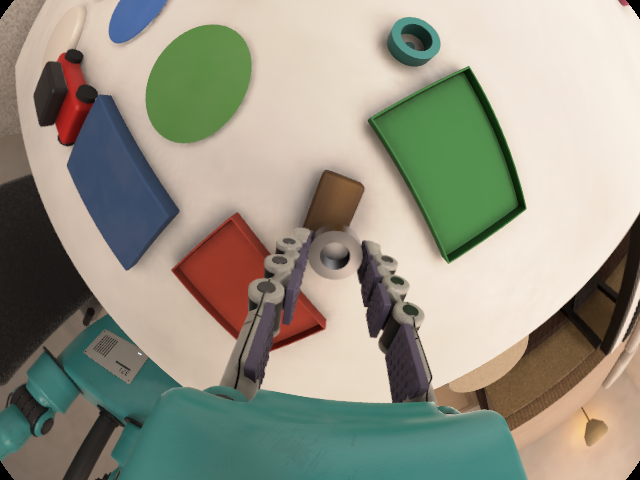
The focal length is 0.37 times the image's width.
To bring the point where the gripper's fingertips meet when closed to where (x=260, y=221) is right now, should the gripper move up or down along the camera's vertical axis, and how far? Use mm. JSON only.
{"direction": "up", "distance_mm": 31}

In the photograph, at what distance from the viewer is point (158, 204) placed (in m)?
0.182

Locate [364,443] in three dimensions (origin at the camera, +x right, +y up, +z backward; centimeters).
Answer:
(0.8, -3.6, -3.0)

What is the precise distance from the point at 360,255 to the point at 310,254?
0.033 m

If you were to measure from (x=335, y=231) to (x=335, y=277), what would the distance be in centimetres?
3.4

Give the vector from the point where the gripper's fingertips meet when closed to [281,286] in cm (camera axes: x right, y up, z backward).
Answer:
(-2.5, -0.5, 5.4)

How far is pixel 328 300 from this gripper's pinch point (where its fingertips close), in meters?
0.097

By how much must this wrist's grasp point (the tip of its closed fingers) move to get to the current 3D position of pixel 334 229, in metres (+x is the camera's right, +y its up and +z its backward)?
(0.000, 0.021, 0.000)

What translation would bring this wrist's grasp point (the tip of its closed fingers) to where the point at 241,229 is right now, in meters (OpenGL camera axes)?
(-0.077, 0.023, -0.044)

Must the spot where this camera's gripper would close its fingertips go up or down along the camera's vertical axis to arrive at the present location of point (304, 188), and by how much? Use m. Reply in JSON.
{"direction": "up", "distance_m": 0.057}

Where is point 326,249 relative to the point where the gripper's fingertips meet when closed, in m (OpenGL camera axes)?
(-0.005, 0.007, -0.018)

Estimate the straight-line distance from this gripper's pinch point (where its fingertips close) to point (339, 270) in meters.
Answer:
0.011

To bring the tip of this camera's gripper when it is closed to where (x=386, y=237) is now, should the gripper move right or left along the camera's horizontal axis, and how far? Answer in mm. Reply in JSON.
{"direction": "right", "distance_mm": 50}

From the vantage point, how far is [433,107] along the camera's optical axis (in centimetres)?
15.2

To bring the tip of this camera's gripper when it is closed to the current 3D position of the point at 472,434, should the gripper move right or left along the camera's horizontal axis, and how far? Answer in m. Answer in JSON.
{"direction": "right", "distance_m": 0.023}

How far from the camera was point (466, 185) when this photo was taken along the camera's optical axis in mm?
174

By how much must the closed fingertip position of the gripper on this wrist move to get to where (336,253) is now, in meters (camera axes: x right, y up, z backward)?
(0.002, 0.004, -0.019)

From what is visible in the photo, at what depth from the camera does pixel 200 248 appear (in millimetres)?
214

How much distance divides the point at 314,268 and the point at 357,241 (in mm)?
34

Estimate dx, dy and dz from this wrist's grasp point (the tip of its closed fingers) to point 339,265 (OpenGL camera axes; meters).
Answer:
(0.004, -0.004, -0.013)
